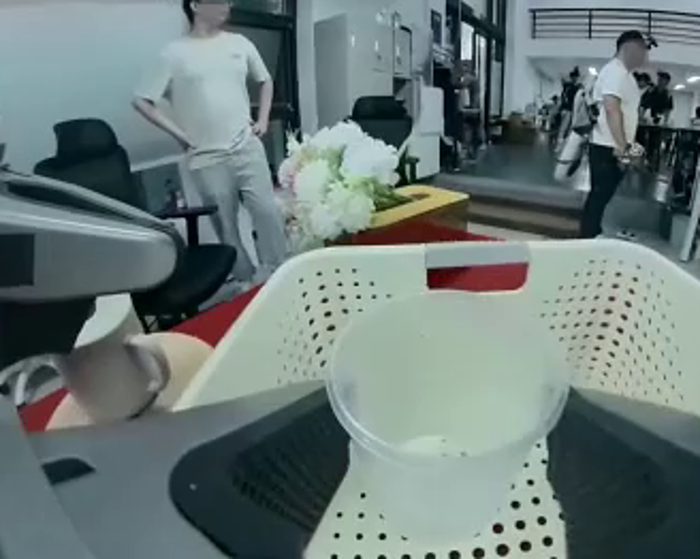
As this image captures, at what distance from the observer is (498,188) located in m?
2.833

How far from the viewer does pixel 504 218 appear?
8.696 ft

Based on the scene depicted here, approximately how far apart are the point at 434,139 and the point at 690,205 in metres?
2.635

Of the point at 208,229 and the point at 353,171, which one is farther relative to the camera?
the point at 208,229

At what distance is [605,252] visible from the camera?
173 millimetres

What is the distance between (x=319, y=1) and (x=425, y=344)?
3303 mm

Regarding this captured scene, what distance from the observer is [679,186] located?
1.772 metres

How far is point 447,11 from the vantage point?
11.477 ft

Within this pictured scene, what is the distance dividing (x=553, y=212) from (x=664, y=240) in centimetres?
102.0

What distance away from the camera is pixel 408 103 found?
2844 millimetres

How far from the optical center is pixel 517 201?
2.681m

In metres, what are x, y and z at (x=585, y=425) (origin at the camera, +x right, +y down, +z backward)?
(0.054, 0.039, -0.062)

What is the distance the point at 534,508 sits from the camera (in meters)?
0.165

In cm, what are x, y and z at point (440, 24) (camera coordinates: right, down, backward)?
(102.9, -347.8, -346.4)

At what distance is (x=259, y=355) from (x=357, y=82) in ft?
9.155

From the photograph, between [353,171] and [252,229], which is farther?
[252,229]

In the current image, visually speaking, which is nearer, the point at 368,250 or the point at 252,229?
the point at 368,250
